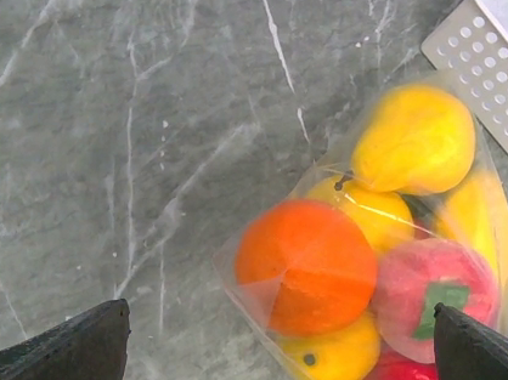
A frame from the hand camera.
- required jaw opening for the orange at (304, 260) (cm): 7.2
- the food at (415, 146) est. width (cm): 7.1
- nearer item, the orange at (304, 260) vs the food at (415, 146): orange
